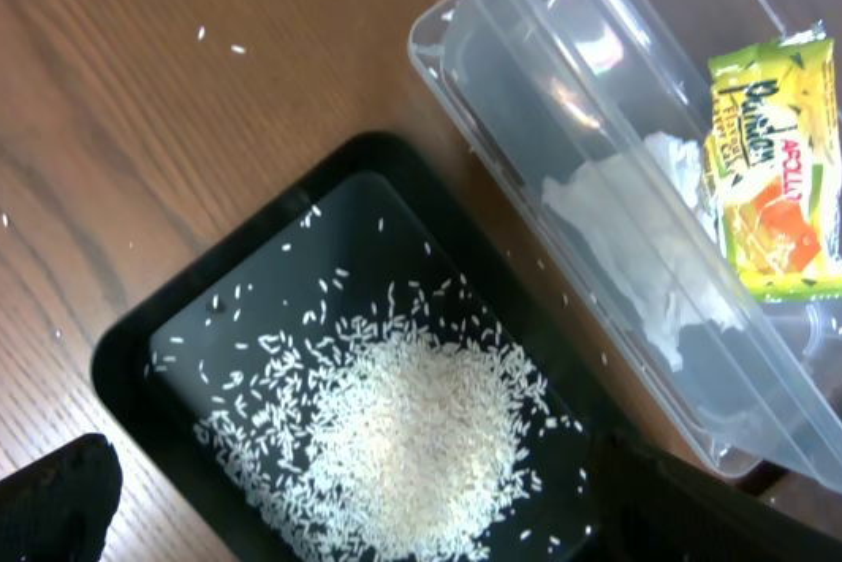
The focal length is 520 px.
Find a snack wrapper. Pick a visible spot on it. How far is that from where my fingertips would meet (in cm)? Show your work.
Where the fingertips would meet: pixel (343, 460), depth ≈ 9.5 cm
Snack wrapper: pixel (773, 148), depth ≈ 25.4 cm
Forward = object depth − fingertip depth = 25.4 − 9.5 = 15.9 cm
Right of the fingertips ≈ 21.3 cm
Down from the fingertips ≈ -9.9 cm
Straight-line distance = √(forward² + right² + down²) = √(15.9² + 21.3² + (-9.9)²) = 28.4 cm
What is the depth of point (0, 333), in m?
0.260
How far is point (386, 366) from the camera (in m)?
0.282
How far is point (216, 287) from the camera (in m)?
0.272
